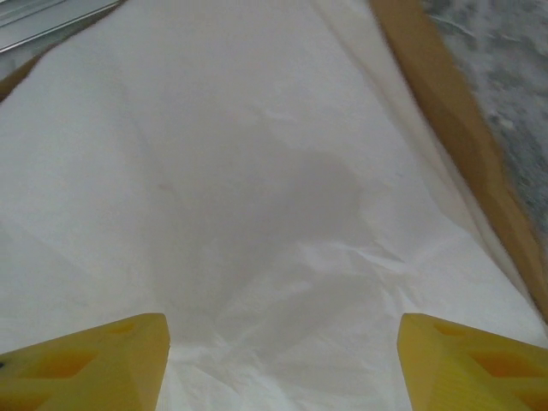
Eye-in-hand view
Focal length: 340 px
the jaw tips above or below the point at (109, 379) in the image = above
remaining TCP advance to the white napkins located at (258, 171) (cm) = 4.3
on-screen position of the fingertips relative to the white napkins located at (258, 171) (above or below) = below
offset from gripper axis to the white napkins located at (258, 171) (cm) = left by 0.9, up by 3.1
